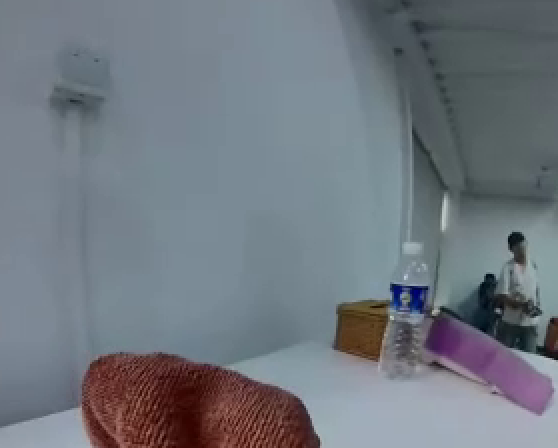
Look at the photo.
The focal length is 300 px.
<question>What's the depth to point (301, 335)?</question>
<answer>88.7 cm.</answer>
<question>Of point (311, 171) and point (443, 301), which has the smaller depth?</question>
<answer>Point (311, 171).</answer>
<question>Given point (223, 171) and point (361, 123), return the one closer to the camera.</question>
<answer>Point (223, 171).</answer>
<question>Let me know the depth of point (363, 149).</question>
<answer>135.5 cm.</answer>
